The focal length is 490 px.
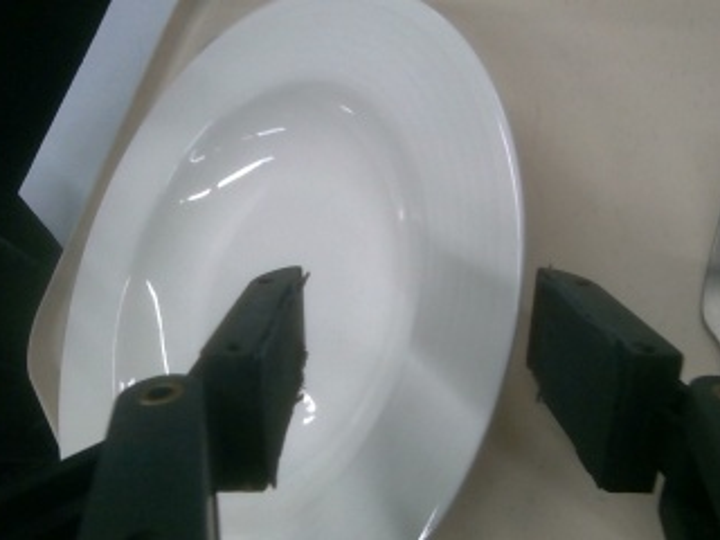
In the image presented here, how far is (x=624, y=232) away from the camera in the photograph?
0.392 feet

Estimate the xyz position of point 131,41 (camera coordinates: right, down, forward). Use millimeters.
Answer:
(-159, -159, 344)

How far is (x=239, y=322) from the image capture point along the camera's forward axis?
7.8 cm

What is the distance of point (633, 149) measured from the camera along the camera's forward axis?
0.122m

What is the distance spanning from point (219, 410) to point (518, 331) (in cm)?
8.7

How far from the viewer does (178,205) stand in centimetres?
22.1

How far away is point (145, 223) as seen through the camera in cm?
22.6

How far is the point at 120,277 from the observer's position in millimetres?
229

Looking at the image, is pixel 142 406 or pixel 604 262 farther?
pixel 604 262

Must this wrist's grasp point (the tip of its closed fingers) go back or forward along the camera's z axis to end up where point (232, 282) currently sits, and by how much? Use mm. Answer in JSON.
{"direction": "forward", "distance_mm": 94}

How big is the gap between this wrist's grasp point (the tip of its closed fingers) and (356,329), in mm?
54

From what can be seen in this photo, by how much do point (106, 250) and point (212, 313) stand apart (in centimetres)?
7.0

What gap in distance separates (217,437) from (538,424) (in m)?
0.085

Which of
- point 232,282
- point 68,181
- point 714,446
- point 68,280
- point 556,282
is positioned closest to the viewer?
point 714,446

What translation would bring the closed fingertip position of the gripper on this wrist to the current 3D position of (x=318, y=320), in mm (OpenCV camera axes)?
(-27, 9, 63)

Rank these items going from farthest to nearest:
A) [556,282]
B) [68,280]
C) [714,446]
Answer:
[68,280], [556,282], [714,446]

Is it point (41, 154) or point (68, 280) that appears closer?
point (68, 280)

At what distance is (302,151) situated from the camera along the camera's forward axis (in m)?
0.192

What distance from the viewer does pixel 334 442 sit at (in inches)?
6.00

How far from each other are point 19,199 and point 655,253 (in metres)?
0.448

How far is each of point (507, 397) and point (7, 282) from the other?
0.365 m

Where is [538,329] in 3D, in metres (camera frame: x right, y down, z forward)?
(0.035, 0.012, 0.095)

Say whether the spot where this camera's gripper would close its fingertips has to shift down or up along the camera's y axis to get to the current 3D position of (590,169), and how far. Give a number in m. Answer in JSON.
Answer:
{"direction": "up", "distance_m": 0.035}

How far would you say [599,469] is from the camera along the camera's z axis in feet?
0.237

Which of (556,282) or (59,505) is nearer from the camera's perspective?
(59,505)

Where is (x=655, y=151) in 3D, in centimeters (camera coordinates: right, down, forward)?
(7.4, -2.9, 11.9)
